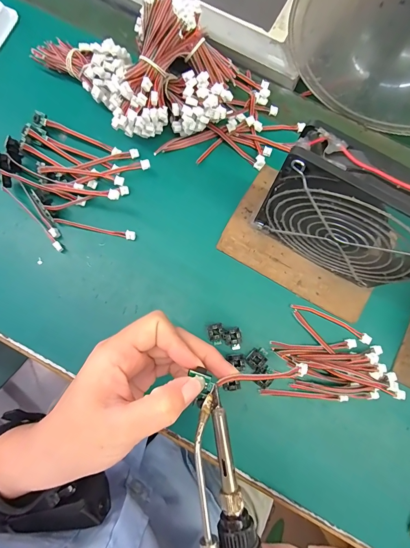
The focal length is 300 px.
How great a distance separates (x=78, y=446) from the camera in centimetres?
15.8

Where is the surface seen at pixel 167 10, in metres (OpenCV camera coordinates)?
(-0.029, -0.207, 0.233)

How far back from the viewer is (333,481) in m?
0.25

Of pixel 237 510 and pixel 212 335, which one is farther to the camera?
pixel 212 335

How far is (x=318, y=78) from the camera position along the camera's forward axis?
11.14 inches

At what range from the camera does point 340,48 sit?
26.4 cm

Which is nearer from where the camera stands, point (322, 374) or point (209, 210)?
point (322, 374)

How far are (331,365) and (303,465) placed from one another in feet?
0.28

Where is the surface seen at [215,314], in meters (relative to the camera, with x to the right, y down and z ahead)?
(0.010, 0.037, 0.270)

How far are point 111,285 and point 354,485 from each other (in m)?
0.27

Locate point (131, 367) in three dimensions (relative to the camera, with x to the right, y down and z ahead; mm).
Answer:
(-43, 55, 175)

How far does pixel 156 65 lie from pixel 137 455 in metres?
0.39

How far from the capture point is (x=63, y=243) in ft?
0.92

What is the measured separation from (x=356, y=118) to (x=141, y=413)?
332mm

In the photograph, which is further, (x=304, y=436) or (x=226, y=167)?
(x=226, y=167)

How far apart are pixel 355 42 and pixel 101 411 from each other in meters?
0.35

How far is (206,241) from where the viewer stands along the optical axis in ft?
0.93

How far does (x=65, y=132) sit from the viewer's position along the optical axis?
11.55 inches

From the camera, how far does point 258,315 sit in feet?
0.89

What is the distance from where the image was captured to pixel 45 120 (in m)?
0.28

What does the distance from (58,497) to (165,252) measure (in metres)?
0.20
